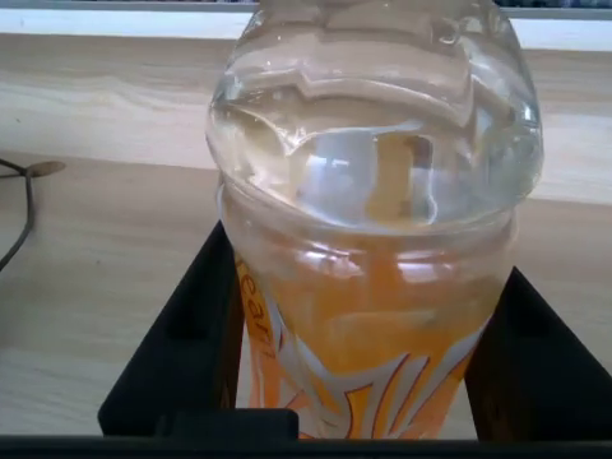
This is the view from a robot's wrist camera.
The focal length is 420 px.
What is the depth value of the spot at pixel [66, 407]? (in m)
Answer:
0.239 m
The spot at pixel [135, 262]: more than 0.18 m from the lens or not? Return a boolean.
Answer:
true
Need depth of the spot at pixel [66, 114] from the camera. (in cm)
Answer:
52.3 cm
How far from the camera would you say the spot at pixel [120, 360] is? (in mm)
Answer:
266 mm
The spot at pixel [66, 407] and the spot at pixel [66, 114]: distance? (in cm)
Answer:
40.5 cm
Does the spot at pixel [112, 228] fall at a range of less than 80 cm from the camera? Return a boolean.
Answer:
true
